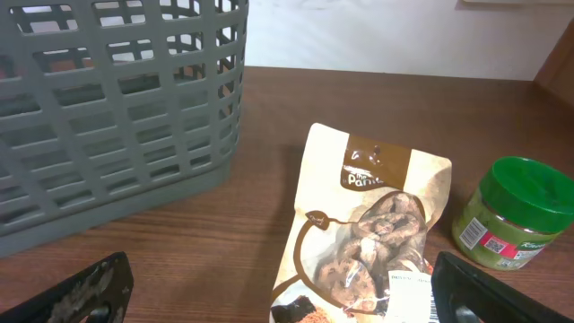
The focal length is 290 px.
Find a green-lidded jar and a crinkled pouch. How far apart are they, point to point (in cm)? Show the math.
Green-lidded jar: at (517, 215), depth: about 22.3 cm
Crinkled pouch: at (373, 187), depth: about 29.8 cm
Gap in the image plane: about 9.0 cm
Depth gap = 29.8 - 22.3 = 7.5 cm
Total distance = sqrt(gap in the image plane^2 + depth gap^2) = sqrt(9.0^2 + 7.5^2) = 11.7 cm
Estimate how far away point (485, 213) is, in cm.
24.5
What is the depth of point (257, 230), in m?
0.286
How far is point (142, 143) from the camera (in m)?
0.232
